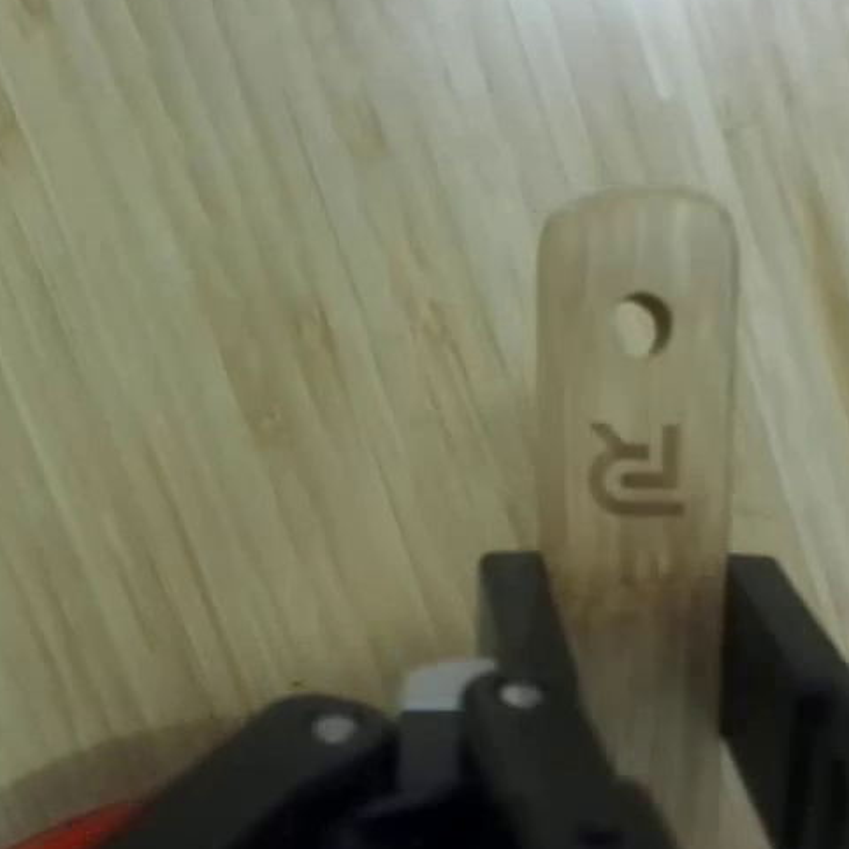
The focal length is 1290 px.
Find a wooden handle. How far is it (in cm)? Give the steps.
Position in the image: (640, 248)
Endpoints: (540, 536), (728, 538)
Span in pixels = √((728 - 540)² + (538 - 536)²) = 188 px
Physical span ≈ 2.3 cm
Depth = focal length · physical span / span in pixels = 1290 · 2.3 / 188 = 15.8 cm
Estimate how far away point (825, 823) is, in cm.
13.3
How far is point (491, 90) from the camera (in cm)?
25.7
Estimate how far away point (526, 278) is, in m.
0.262
